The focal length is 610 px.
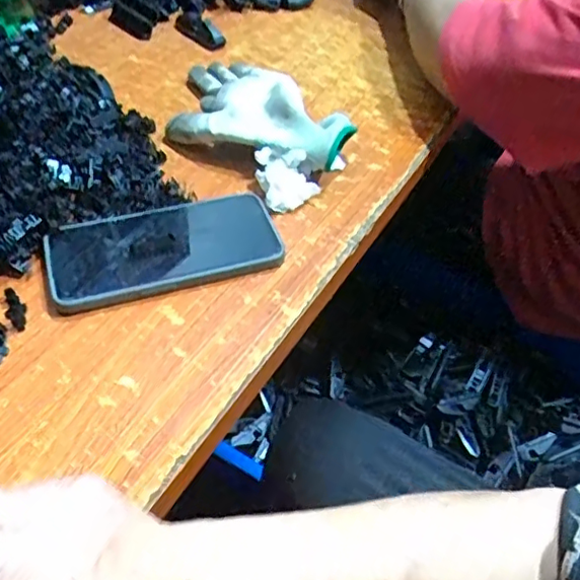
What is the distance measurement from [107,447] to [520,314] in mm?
614

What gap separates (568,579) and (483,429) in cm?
47.7

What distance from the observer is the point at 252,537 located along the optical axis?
304 millimetres

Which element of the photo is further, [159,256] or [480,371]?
[480,371]

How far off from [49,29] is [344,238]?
1.471 feet

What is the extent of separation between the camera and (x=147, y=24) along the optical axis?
2.250ft

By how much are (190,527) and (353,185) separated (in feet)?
1.046

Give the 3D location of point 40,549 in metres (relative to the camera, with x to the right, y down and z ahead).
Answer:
(-0.096, 0.099, 0.233)

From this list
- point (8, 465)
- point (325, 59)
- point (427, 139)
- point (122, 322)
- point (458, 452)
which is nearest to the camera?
point (8, 465)

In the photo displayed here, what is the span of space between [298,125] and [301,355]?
15.49 inches

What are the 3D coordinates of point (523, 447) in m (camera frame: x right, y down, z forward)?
(0.297, 0.200, 0.771)

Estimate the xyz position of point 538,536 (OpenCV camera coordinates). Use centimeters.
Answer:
(13.4, 13.2, 32.6)

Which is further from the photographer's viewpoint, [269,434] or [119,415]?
[269,434]

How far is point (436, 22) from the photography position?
532 mm

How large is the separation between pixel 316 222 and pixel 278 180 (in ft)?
0.150

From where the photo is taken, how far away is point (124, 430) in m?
0.357

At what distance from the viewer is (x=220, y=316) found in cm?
41.4

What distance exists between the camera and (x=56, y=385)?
37.6 centimetres

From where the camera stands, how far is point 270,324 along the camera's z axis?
411 mm

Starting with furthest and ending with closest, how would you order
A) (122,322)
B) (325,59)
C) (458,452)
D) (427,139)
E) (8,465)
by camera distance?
1. (458,452)
2. (325,59)
3. (427,139)
4. (122,322)
5. (8,465)

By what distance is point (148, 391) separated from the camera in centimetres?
37.4

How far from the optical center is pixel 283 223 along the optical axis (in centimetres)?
48.0

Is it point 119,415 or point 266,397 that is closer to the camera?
point 119,415
